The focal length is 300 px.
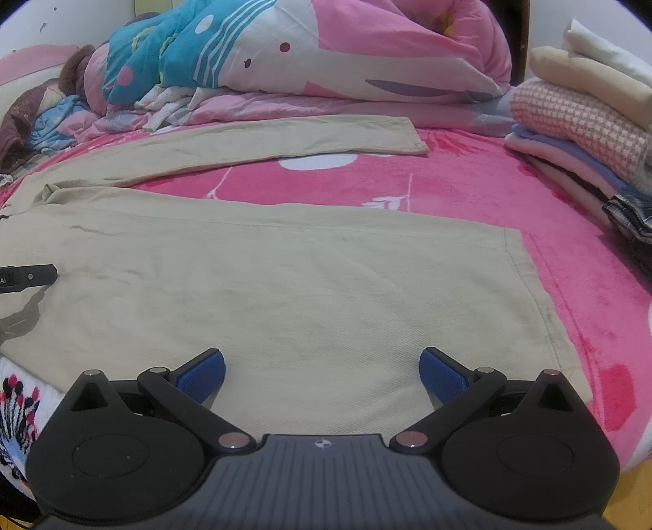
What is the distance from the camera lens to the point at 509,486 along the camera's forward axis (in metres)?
0.038

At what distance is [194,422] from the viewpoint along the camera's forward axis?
0.205 ft

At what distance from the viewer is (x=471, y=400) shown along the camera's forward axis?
7.0 cm

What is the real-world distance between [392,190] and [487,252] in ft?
0.408

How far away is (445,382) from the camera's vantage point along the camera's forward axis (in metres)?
0.105

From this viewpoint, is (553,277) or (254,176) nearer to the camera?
(553,277)

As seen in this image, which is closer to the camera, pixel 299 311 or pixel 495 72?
pixel 299 311

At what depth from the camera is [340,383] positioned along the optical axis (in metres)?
0.138

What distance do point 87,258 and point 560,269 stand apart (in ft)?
1.379

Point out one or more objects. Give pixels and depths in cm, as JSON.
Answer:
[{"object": "pink bedspread", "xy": [469, 192], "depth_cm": 29.8}, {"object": "beige trousers", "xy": [285, 285], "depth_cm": 18.7}]

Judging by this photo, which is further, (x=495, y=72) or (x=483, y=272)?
(x=495, y=72)

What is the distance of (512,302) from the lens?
166mm

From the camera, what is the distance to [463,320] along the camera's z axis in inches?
6.30

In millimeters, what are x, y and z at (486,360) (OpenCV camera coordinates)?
(86, 42, 141)

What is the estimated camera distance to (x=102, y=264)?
21.2 centimetres

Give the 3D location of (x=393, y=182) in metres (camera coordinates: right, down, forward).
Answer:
(0.075, -0.103, 0.307)

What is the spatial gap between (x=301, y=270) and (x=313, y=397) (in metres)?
0.088

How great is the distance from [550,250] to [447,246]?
0.116 m
